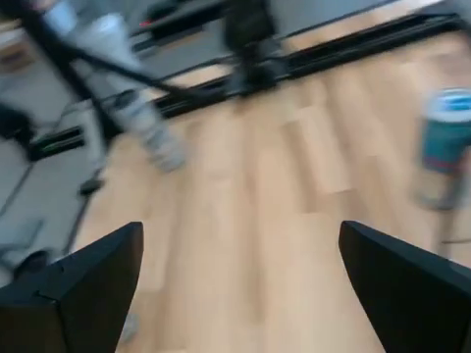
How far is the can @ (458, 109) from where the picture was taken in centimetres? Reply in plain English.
In camera coordinates, the can @ (458, 109) has a depth of 28.2 centimetres.
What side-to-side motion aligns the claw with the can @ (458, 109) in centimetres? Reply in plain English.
The left/right displacement of the can @ (458, 109) relative to the tool tip is 20.8 centimetres right.
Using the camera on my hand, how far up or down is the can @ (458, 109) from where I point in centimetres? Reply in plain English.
Measured in the wrist cam image, the can @ (458, 109)'s vertical distance from the end effector's aim line is 1.4 centimetres up.
